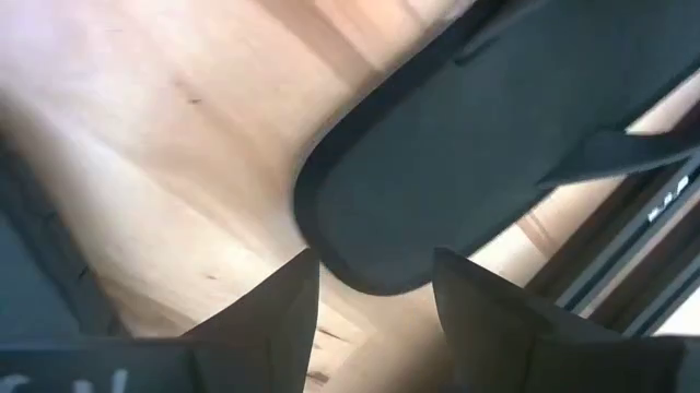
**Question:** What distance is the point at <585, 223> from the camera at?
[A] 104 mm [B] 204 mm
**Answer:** B

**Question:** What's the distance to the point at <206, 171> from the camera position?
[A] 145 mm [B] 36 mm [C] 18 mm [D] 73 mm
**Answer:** A

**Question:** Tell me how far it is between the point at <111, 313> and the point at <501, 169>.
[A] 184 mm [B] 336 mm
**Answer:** A

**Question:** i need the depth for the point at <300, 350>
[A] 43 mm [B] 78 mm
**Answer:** B

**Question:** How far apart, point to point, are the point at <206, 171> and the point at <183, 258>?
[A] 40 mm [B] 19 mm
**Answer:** A

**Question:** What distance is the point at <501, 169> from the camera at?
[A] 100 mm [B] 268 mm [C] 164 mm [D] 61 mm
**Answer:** C

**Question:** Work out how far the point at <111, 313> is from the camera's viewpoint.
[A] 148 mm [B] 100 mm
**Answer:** A

